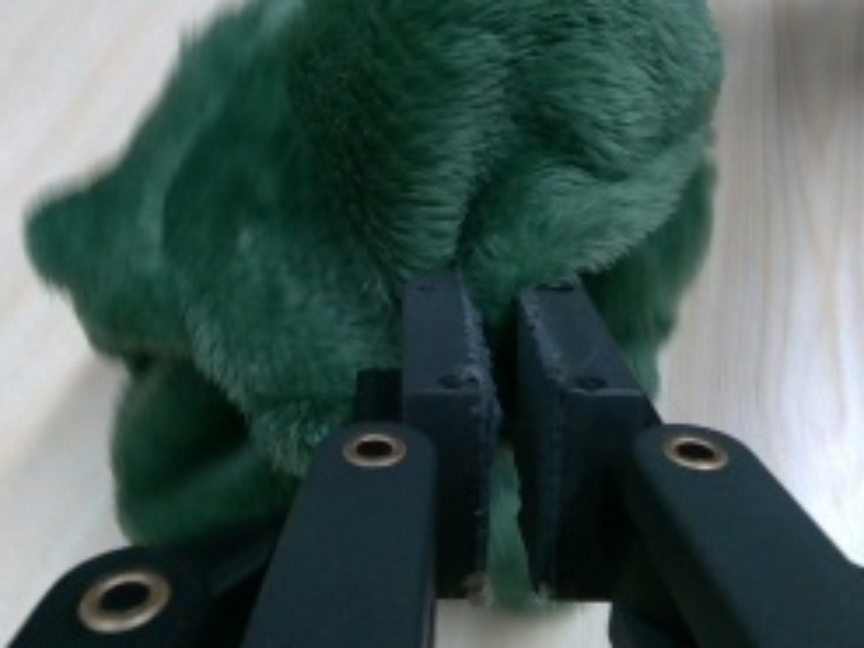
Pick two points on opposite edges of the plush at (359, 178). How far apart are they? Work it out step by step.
Real size ≈ 10.6 cm
Endpoints: (55, 285), (719, 54)
Apparent size = √((719 − 55)² + (285 − 54)²) = 703 px
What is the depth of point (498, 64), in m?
0.09
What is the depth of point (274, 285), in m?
0.10
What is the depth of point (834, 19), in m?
0.28
